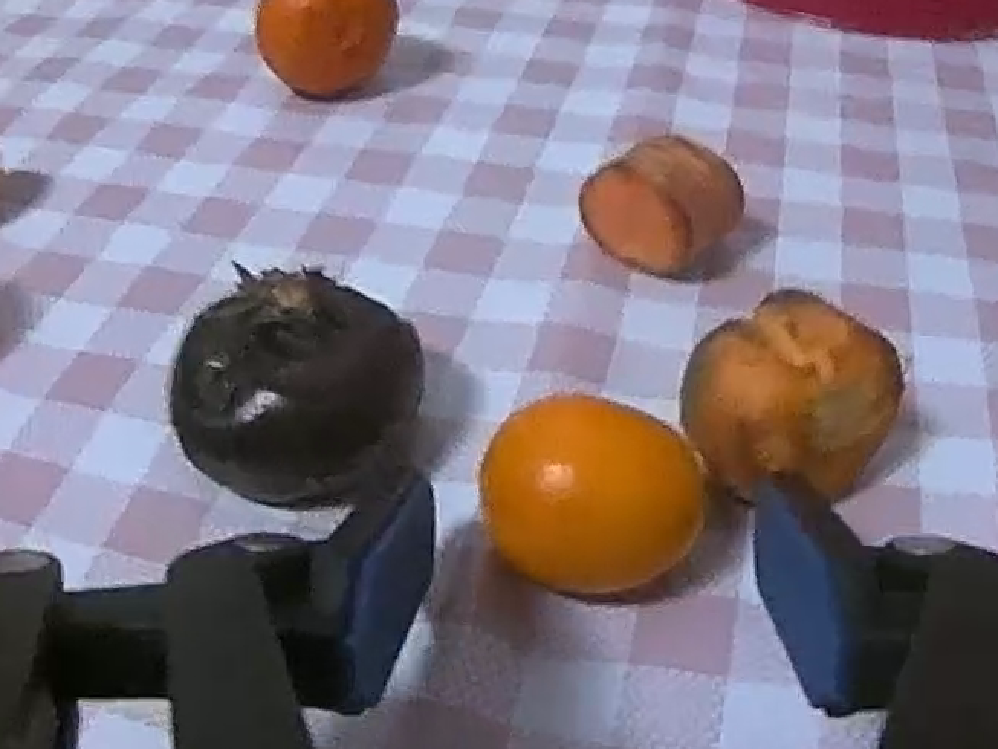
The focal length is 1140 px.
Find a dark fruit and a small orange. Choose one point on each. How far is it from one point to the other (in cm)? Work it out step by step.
Dark fruit: at (295, 398), depth ≈ 17.1 cm
Small orange: at (593, 489), depth ≈ 15.6 cm
Difference in the image plane ≈ 4.8 cm
Depth difference = 17.1 − 15.6 = 1.5 cm
Straight-line distance = √(difference in the image plane² + depth difference²) = √(4.8² + 1.5²) = 5.0 cm
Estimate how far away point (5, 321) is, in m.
0.213
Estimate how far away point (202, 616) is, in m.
0.082
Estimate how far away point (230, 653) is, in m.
0.076
